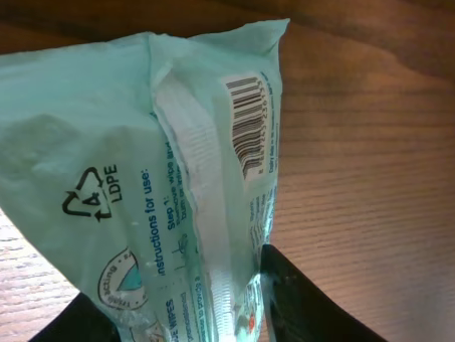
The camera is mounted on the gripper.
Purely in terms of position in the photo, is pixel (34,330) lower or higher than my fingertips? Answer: lower
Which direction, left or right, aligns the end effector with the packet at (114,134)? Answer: left
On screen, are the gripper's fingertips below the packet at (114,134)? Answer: yes
